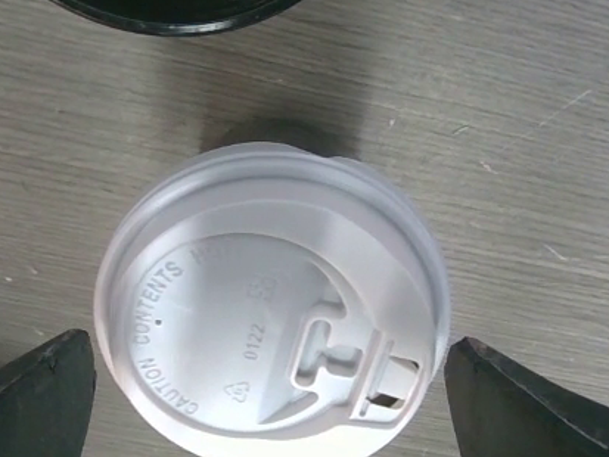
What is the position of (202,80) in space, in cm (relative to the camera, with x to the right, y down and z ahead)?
(-3.6, -5.2, 22.8)

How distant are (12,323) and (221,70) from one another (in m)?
0.142

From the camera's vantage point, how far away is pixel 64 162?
239 mm

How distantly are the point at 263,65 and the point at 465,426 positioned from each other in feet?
0.475

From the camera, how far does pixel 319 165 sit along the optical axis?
14.6 centimetres

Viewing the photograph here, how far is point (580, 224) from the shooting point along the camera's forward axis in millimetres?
254

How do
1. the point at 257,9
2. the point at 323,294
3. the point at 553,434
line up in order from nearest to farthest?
the point at 553,434
the point at 257,9
the point at 323,294

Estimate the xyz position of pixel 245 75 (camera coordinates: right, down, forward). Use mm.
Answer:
(-21, -53, 227)

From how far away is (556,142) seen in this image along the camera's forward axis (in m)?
0.240

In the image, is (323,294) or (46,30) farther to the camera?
(46,30)

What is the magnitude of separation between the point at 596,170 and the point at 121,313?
186mm

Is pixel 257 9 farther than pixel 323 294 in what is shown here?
No

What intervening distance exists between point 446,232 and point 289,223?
0.128 meters

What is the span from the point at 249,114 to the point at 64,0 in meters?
0.119

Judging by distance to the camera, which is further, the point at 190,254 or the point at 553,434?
the point at 190,254

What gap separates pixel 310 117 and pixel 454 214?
68 millimetres

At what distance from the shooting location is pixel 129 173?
0.241 m

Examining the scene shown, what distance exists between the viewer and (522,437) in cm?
10.1

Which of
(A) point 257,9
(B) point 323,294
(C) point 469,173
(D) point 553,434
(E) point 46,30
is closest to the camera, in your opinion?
(D) point 553,434

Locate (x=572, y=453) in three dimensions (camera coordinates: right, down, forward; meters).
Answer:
(0.036, 0.030, 0.084)

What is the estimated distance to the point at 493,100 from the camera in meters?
0.233

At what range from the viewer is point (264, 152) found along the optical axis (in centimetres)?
14.7

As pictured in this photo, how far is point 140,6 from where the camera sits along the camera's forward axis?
0.122m
